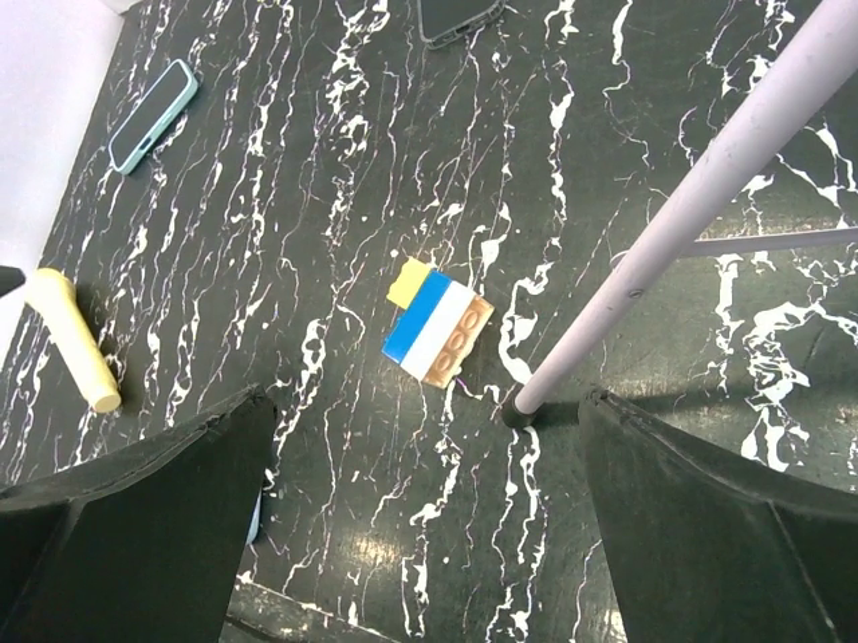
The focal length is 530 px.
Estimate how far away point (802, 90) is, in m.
0.11
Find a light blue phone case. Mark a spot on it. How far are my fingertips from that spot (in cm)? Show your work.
Where the fingertips would meet: pixel (424, 396), depth ~ 14.9 cm
Light blue phone case: pixel (124, 166), depth ~ 64.3 cm
Ahead = object depth - fingertip depth = 64.3 - 14.9 = 49.4 cm
Right of the fingertips ~ -37.6 cm
Down from the fingertips ~ -21.8 cm
Distance = sqrt(ahead**2 + right**2 + down**2) = sqrt(49.4**2 + (-37.6)**2 + (-21.8)**2) = 65.8 cm
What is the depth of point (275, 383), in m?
0.43
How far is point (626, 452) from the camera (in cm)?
11.3
